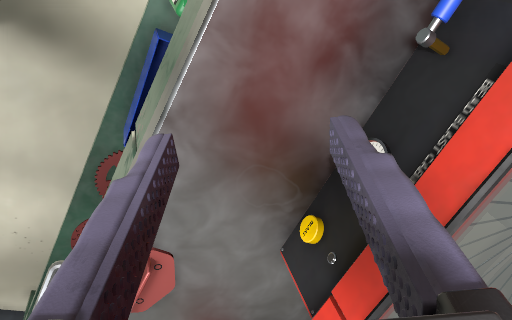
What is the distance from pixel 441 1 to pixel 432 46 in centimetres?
3.8

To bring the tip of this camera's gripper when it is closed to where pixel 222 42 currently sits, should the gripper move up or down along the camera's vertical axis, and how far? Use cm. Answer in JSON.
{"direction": "up", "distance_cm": 9.8}

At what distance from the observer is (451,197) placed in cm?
28.8

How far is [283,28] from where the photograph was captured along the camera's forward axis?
351 mm

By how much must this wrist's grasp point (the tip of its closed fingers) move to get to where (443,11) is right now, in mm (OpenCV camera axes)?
(163, -120, 158)

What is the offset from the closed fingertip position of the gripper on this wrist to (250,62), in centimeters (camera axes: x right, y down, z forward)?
(-0.4, -8.5, 19.1)

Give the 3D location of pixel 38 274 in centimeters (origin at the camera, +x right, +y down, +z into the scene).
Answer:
(-85.8, 45.2, 149.3)

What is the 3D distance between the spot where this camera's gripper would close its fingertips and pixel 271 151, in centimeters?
25.3

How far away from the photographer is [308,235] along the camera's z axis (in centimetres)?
43.1

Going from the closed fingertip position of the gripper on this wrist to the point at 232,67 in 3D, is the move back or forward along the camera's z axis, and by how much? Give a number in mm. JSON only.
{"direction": "forward", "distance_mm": 189}

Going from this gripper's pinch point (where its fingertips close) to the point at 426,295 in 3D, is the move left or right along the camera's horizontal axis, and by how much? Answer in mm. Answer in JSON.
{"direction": "right", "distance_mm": 36}

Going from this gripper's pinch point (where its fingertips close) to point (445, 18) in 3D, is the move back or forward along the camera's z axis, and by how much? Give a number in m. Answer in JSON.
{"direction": "forward", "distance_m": 0.160}

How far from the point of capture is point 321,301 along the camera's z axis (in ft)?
1.31

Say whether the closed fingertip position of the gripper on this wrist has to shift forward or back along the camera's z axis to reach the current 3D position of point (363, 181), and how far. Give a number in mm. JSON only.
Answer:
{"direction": "back", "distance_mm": 53}

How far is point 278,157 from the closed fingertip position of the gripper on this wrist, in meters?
0.26

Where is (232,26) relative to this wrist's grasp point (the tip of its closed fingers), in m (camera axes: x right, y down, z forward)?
(-0.019, -0.111, 0.169)

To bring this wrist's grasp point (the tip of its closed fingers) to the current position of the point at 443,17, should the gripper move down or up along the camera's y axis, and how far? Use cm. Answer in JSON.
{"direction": "up", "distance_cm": 11.5}

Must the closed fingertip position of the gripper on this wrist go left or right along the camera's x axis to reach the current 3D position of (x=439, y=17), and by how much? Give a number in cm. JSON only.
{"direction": "right", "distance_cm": 16.1}
